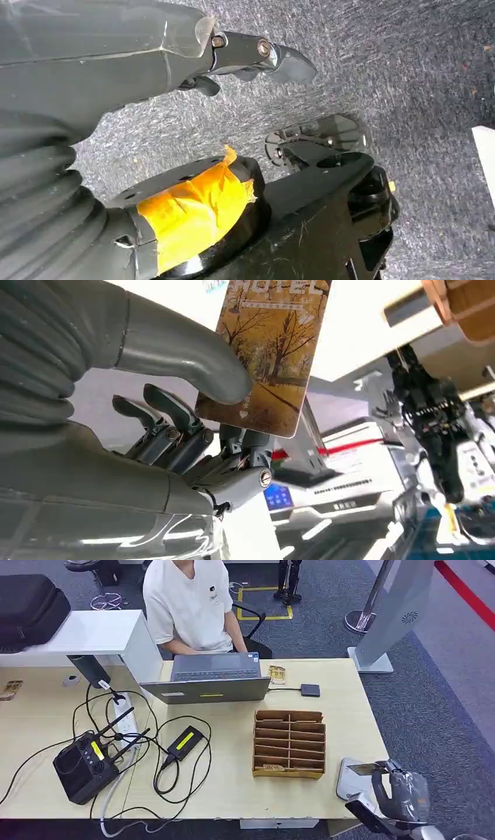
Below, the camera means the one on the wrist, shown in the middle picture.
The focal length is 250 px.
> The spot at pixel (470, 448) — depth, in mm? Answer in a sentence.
Relative to the camera, the spot at pixel (470, 448) sits at a depth of 1640 millimetres.
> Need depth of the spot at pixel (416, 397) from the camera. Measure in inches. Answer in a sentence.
The spot at pixel (416, 397) lies at roughly 71.4 inches from the camera.
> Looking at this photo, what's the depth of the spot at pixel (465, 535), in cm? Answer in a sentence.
Seen from the camera, the spot at pixel (465, 535) lies at a depth of 167.7 centimetres.
